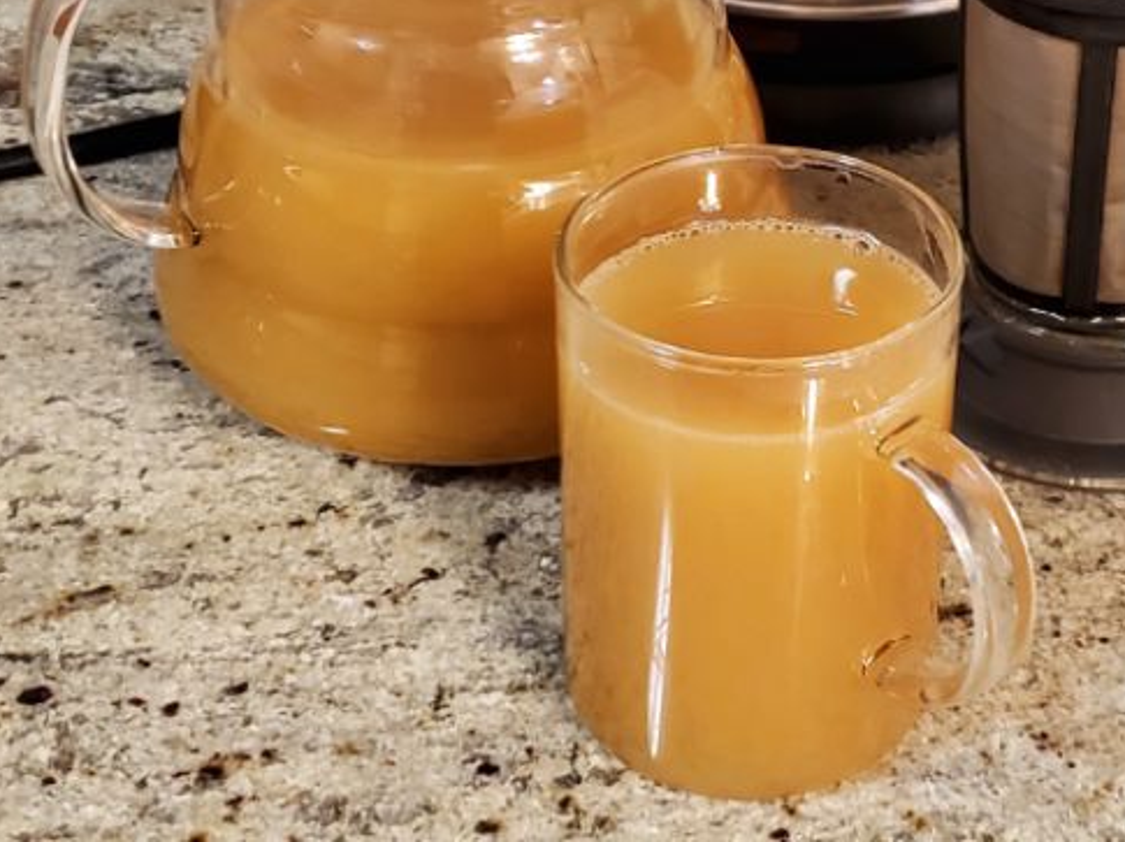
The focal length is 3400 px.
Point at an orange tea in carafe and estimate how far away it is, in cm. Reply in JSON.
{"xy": [421, 179], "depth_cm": 73.2}
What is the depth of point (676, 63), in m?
0.764
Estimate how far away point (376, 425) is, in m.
0.756
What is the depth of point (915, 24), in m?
0.861
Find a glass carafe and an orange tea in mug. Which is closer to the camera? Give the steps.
Glass carafe: pixel (414, 47), depth: about 74.3 cm
Orange tea in mug: pixel (768, 469), depth: about 66.1 cm
Compare the depths: 66.1 < 74.3
Closer to the camera: orange tea in mug
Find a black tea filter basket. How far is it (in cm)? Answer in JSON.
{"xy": [1114, 142], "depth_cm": 74.7}
